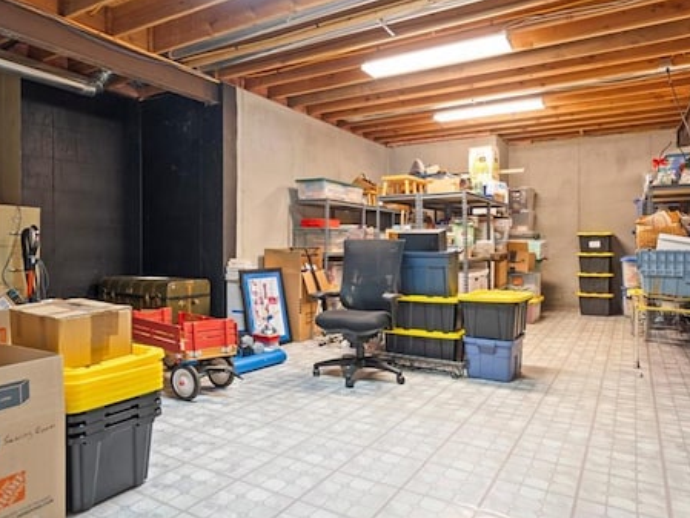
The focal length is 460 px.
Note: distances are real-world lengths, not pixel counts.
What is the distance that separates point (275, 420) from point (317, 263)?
2.93 metres

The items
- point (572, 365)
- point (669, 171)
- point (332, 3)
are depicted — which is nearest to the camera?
point (332, 3)

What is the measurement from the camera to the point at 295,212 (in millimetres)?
6119

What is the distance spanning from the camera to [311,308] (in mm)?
5498

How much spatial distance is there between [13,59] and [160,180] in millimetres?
1751

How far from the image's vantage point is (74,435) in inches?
74.8

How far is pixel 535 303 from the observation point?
655 cm

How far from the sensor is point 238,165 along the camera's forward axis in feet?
17.1

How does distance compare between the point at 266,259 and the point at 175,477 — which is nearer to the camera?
the point at 175,477

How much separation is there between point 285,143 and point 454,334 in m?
3.41

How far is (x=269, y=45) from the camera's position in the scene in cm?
419

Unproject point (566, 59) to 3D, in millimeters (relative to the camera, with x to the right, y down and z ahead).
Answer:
(2204, -1987, 4337)

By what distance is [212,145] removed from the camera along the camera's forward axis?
5.08 meters

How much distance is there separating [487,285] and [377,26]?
3625 millimetres

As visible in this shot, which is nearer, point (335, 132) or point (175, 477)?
point (175, 477)

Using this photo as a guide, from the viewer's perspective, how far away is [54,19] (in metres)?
3.64

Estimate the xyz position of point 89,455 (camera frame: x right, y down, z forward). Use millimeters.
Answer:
(-1031, 798, 1961)

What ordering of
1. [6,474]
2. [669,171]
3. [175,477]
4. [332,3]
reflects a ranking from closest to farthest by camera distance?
[6,474], [175,477], [332,3], [669,171]

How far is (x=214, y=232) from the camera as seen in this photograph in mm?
5101

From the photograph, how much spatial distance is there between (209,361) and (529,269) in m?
5.38

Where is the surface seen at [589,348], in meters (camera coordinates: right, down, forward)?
(2.65, 0.96, 4.80)

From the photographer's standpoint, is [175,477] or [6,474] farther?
[175,477]

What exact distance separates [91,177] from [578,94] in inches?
232
